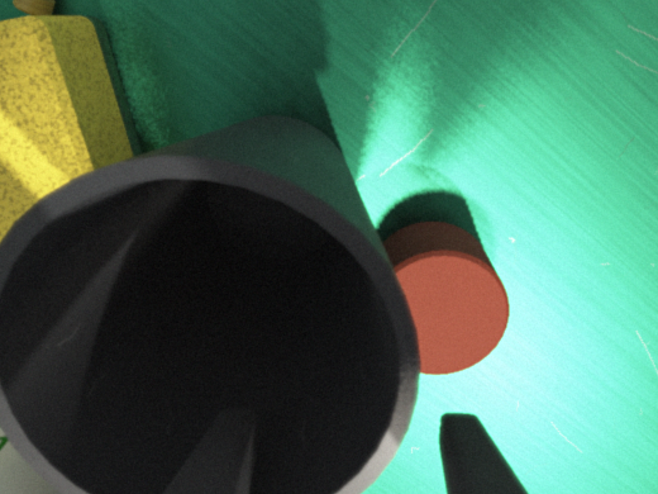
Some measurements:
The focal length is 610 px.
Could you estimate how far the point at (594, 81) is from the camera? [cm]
The distance from the camera to the point at (594, 81) is 17.1 cm.
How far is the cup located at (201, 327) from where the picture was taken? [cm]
Looking through the camera, the cup located at (201, 327) is about 14.9 cm away.
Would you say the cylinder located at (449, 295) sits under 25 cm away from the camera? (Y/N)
Y.
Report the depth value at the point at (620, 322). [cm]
Looking through the camera, the point at (620, 322) is about 19.7 cm away.
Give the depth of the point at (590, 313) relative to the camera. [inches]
From the lens, the point at (590, 313) is about 7.7 in away.
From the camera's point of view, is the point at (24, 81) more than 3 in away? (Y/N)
Y.
